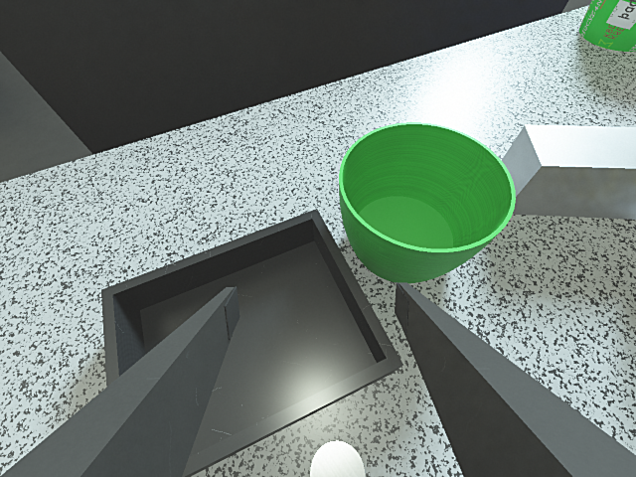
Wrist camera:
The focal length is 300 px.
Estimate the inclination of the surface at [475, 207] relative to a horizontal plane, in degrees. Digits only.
81
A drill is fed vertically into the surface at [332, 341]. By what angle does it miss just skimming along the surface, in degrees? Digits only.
90
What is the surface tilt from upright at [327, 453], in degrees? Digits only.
90
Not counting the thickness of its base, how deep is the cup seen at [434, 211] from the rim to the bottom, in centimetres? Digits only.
5.3
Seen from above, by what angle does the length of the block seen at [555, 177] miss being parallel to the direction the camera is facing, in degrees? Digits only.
82
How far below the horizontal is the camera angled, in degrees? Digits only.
59
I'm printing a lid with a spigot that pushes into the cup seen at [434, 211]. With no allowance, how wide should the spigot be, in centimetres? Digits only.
8.1
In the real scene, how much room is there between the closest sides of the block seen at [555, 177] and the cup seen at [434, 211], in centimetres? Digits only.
3.4
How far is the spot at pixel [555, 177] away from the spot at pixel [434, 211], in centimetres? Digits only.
6.8
